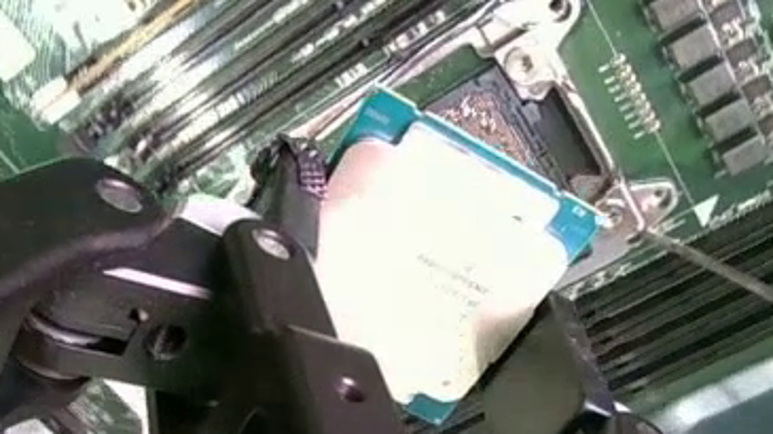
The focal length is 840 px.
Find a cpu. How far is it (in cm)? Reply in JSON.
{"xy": [443, 261], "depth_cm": 14.8}
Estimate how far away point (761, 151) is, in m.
0.201
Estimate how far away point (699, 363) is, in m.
0.240
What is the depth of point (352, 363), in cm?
9.4
